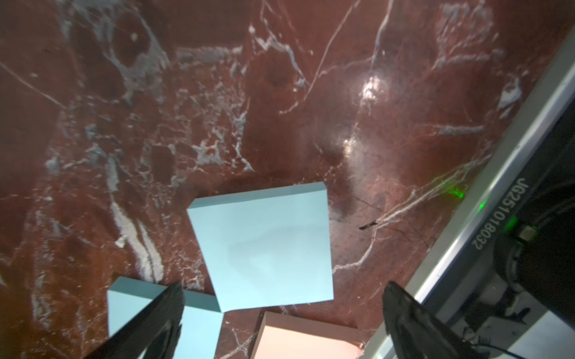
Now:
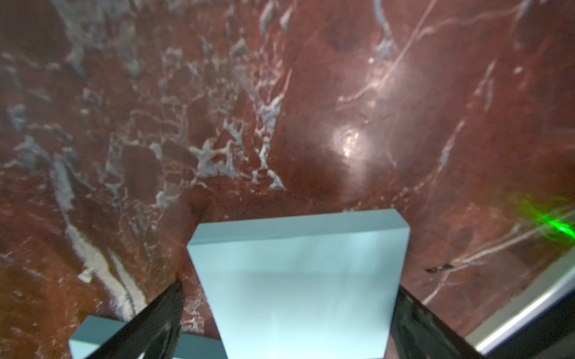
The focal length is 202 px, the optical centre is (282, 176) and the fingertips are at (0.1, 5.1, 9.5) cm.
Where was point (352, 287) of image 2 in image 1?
[299, 239]
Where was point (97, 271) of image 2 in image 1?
[129, 237]
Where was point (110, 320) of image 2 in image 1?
[135, 280]
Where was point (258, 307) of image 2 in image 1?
[240, 253]
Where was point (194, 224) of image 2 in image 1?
[195, 197]
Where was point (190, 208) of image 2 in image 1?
[193, 186]
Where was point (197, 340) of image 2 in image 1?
[199, 295]
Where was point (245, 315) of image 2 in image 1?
[230, 264]
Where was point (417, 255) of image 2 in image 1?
[351, 216]
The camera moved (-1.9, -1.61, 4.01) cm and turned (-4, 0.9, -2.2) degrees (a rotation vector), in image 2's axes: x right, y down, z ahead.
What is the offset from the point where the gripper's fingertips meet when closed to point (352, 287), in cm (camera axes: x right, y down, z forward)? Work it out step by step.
Match in image 1: (299, 239)
Lens distortion: small
Without the rotation = (299, 239) rotated by (4, -0.9, 2.2) degrees = (293, 224)
Shift in y = 224 − 287 = -63 px
Pixels from centre = 224 − 176 = 48 px
Depth = (focal length × move down − pixels from centre × move ahead) ÷ shift = (202 × (-1.61) − 48 × 4.01) ÷ (-63) = (-325.22 − 192.48) ÷ (-63) = -517.7 ÷ (-63) = 8.2 cm
Right of the camera ≈ 2.9 cm
Down from the camera ≈ 4.2 cm
From the fingertips = (right, down, depth) − fingertips = (2.9, 4.2, 8.2) − (0.1, 5.1, 9.5) = (2.8, -0.9, -1.3) cm
Is that point where the fingertips would close? maybe
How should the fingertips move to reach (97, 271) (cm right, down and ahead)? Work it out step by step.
Match in image 1: (129, 237)
Lens distortion: small
Without the rotation = (129, 237) rotated by (4, -0.9, 2.2) degrees = (125, 217)
Shift in y = 217 − 271 = -54 px
Pixels from centre = 217 − 176 = 41 px
Depth = (focal length × move down − pixels from centre × move ahead) ÷ shift = (202 × (-1.61) − 41 × 4.01) ÷ (-54) = (-325.22 − 164.41) ÷ (-54) = -489.63 ÷ (-54) = 9.1 cm
Right of the camera ≈ -8.3 cm
Down from the camera ≈ 4.0 cm
From the fingertips = (right, down, depth) − fingertips = (-8.3, 4.0, 9.1) − (0.1, 5.1, 9.5) = (-8.4, -1.1, -0.4) cm
Is that point where the fingertips would close? no
